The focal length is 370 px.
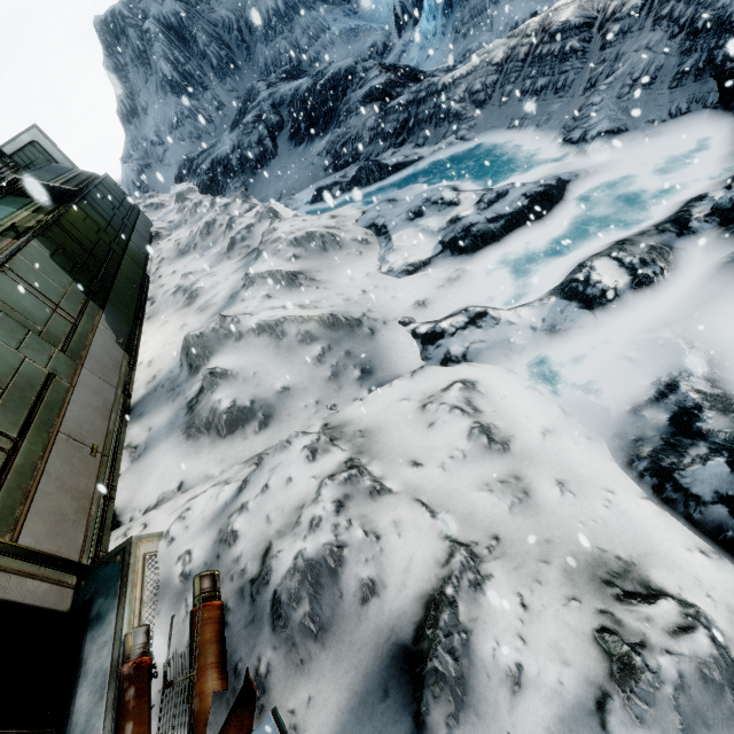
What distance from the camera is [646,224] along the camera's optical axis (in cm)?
580

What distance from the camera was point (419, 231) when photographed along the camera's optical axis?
8.37m

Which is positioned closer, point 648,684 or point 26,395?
point 648,684

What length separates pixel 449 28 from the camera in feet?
60.6

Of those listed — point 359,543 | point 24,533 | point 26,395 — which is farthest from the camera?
point 26,395

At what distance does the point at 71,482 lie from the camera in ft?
16.1

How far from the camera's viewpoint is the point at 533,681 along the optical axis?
233 centimetres

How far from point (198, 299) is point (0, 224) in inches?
173

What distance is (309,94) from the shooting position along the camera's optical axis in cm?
1642

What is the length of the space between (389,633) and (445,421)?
2171 millimetres

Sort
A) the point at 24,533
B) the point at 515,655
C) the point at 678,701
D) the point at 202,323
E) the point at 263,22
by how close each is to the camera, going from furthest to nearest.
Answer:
1. the point at 263,22
2. the point at 202,323
3. the point at 24,533
4. the point at 515,655
5. the point at 678,701

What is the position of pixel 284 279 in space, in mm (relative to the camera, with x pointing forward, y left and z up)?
(7789, 1740, 1862)

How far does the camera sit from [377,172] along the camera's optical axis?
11.6 metres

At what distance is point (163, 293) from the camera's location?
11.0 metres

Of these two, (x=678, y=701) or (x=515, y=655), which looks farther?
(x=515, y=655)

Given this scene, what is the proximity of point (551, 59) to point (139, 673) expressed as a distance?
14228 mm

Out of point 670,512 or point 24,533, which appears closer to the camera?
point 670,512

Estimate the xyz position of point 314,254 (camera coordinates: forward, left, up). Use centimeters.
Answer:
(885, 126, 272)

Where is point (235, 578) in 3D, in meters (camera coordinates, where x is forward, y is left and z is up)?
(3.56, 1.27, -2.05)

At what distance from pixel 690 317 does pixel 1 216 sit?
13.6 meters

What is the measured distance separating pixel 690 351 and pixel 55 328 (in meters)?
9.59

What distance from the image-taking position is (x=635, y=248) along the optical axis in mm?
5191

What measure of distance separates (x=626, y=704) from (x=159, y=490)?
544cm
